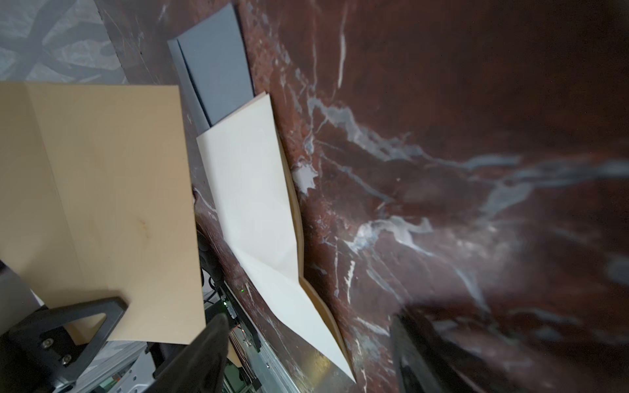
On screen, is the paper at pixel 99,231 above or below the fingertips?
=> above
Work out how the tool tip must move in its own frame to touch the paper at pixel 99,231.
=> left 0.179 m / down 0.020 m / forward 0.093 m
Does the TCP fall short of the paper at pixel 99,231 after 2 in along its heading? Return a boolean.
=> true
